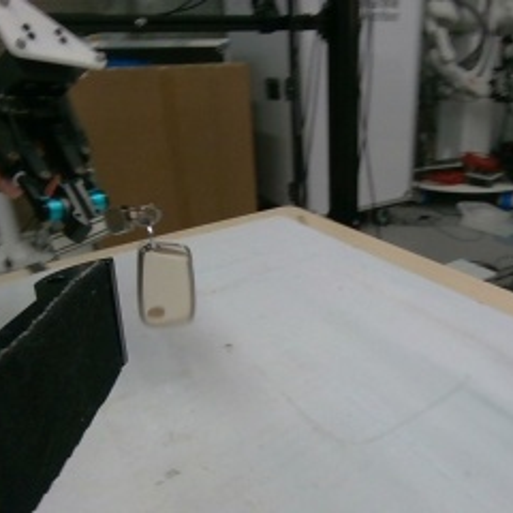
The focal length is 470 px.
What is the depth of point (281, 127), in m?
2.48
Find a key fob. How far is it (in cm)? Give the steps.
Pixel: (165, 257)
Opposite edges: (140, 285), (193, 282)
Apparent span = √((193 − 140)² + (285 − 282)²) = 53 px
Real span ≈ 3.5 cm
Depth = focal length × real span / apparent span = 470 × 3.5 / 53 = 31.0 cm
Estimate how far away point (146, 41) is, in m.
2.08
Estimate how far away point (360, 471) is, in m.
0.29
